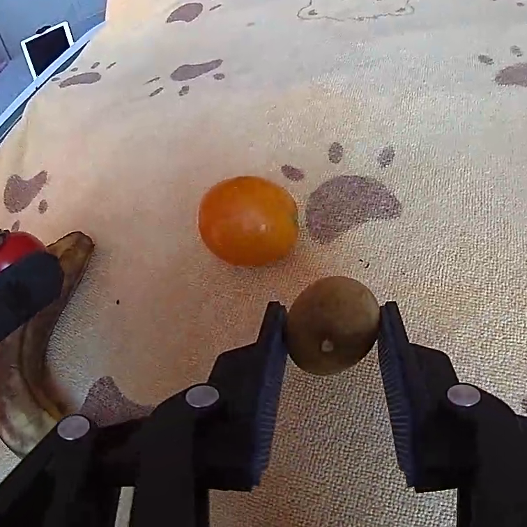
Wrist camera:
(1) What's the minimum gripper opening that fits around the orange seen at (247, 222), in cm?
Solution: 4.1 cm
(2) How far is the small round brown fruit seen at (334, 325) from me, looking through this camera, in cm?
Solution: 10.9 cm
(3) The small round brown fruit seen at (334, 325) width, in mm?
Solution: 24 mm
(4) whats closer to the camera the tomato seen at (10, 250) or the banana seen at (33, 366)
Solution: the tomato
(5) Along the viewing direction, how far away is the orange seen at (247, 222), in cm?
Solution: 16.6 cm
